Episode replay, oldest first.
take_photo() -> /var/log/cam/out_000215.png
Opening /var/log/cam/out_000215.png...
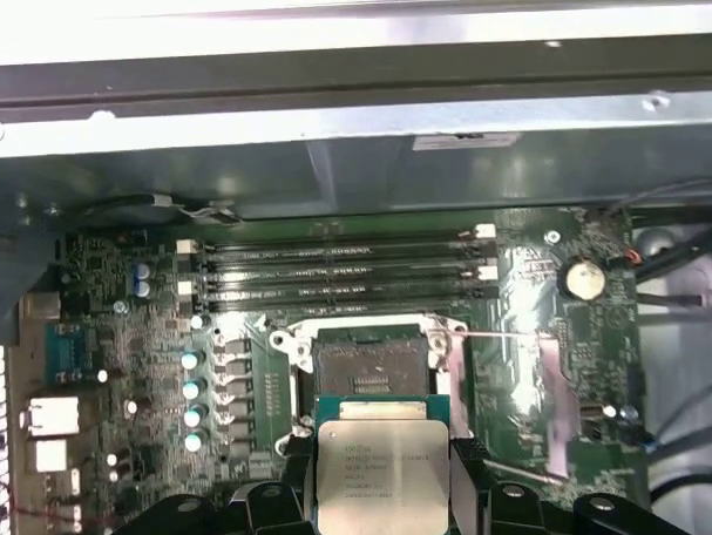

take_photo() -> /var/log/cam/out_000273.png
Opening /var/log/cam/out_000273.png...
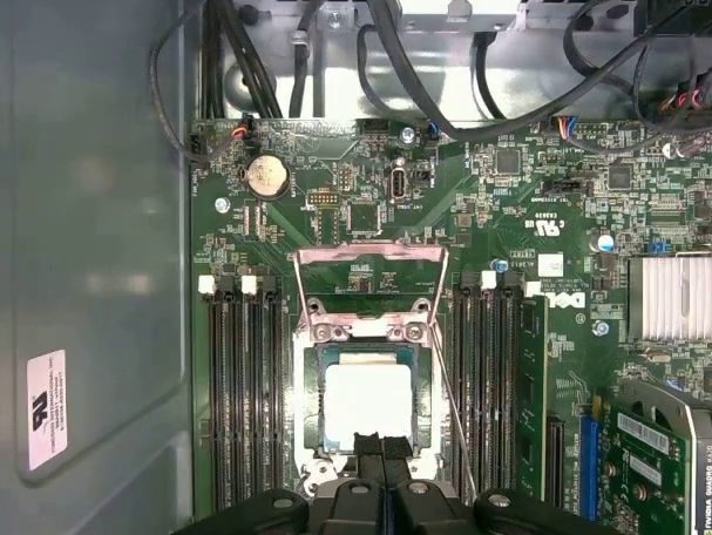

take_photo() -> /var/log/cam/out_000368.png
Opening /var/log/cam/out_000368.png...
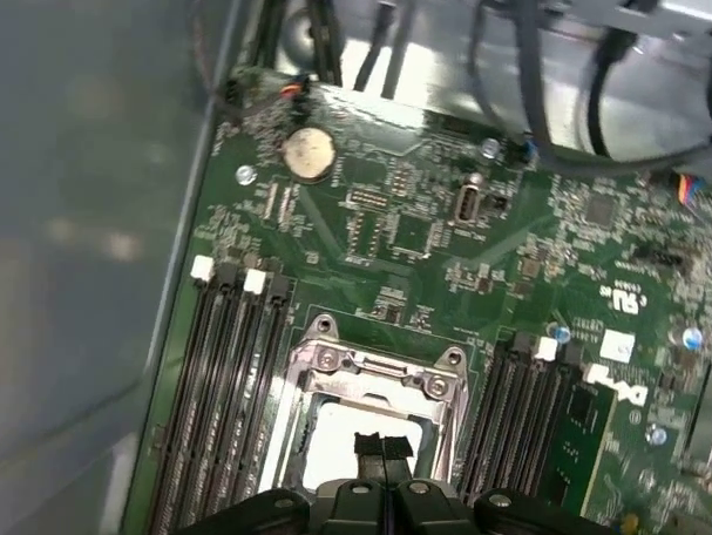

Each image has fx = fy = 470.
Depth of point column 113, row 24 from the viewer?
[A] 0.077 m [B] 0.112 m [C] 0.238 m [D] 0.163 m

B

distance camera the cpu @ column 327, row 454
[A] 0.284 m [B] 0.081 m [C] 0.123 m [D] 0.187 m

D

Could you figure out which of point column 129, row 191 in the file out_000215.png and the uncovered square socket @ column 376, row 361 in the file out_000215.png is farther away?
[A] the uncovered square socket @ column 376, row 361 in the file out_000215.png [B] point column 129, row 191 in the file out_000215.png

A

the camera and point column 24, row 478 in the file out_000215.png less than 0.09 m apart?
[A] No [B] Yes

A

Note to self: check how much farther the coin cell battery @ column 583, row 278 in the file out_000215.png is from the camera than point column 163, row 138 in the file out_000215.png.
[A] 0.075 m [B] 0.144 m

B

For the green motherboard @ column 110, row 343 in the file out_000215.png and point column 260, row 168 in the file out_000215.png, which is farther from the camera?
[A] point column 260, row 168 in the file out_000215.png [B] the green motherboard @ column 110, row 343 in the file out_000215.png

B

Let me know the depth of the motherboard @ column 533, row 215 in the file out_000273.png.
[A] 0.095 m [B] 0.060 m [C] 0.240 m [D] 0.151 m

C

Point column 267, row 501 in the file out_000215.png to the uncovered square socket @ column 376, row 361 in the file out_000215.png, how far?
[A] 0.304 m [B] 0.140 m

B

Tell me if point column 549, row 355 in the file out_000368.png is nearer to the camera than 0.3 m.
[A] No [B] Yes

B

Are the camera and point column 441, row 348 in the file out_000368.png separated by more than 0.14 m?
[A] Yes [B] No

A

